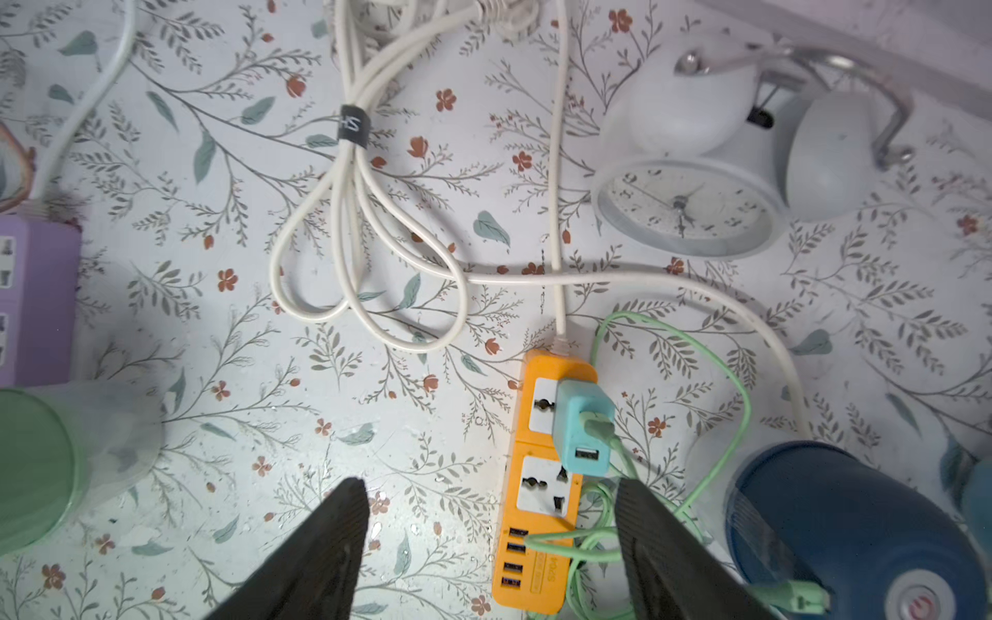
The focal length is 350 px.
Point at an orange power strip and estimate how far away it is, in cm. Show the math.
Location: (542, 489)
Opposite edges: (507, 477), (581, 488)
Size in the image = sqrt((581 - 507)^2 + (488 - 477)^2) = 75 px
Actual size: about 5.0 cm
Depth = focal length * actual size / size in the image = 350 * 5.0 / 75 = 23.3 cm
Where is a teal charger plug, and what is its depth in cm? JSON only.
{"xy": [584, 405], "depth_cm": 18.8}
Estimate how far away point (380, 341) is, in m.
0.27
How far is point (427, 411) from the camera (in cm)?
26.6
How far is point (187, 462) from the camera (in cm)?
26.7
